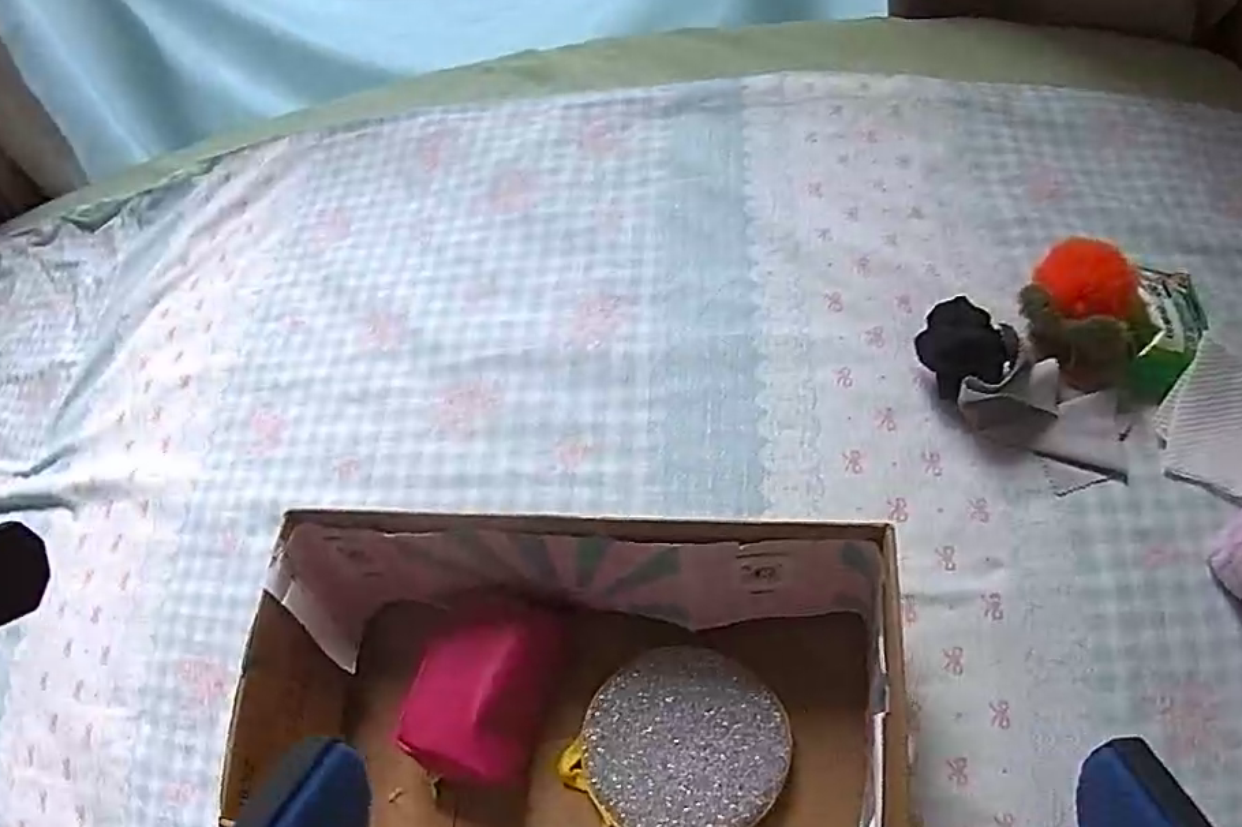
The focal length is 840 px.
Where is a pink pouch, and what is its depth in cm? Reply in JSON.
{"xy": [486, 691], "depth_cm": 40.8}
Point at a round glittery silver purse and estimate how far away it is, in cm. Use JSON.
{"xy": [687, 748], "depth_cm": 41.0}
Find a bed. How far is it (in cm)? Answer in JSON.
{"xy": [582, 261], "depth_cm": 59.8}
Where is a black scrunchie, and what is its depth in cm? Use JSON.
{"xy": [966, 345], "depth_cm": 47.0}
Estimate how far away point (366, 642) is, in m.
0.47
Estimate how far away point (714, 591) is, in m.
0.42
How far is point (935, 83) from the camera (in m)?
0.64
